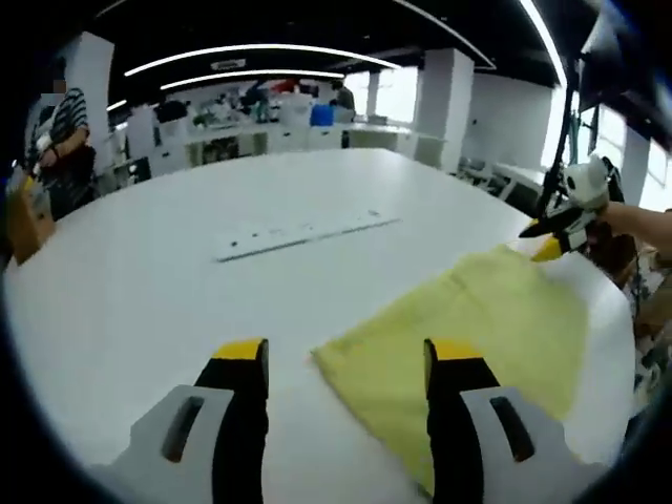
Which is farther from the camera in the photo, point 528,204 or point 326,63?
point 326,63

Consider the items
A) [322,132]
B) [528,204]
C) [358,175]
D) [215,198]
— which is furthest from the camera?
[322,132]

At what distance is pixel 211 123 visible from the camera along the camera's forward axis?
4003 mm

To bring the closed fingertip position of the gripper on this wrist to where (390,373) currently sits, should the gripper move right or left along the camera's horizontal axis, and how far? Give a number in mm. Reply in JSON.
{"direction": "right", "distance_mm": 37}

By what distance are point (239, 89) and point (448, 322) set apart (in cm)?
645.2

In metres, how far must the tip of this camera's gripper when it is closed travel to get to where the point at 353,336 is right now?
0.060

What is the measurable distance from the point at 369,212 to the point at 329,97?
18.143 ft

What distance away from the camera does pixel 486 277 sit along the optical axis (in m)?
0.250

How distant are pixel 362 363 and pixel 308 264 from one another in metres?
0.138

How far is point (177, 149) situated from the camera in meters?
1.417

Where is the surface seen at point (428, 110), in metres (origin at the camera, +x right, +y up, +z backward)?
(1.562, 2.567, -3.424)

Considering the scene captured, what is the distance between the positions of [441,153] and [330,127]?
88.32 inches

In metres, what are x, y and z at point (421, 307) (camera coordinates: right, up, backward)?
(0.075, -0.059, -0.208)

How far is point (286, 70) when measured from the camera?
4.404 meters

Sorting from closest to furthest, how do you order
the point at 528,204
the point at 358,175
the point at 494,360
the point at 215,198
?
the point at 494,360
the point at 215,198
the point at 358,175
the point at 528,204

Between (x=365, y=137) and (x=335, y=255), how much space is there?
321.2 centimetres

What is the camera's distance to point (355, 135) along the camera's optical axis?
3230mm

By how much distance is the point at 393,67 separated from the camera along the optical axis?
13.465ft

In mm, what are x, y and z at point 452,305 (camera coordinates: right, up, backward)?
(112, -61, -211)

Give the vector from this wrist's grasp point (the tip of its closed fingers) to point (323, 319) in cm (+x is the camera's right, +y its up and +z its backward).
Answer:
(-1.7, -1.5, -7.1)

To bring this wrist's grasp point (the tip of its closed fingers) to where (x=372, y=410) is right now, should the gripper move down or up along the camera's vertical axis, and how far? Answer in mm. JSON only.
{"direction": "down", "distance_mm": 63}

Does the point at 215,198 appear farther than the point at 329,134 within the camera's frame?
No

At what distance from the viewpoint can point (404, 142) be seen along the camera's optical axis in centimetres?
264.4

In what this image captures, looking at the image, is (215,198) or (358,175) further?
(358,175)

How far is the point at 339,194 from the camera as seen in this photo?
1.459 ft

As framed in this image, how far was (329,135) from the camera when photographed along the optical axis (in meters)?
2.117

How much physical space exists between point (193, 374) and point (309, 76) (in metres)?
6.666
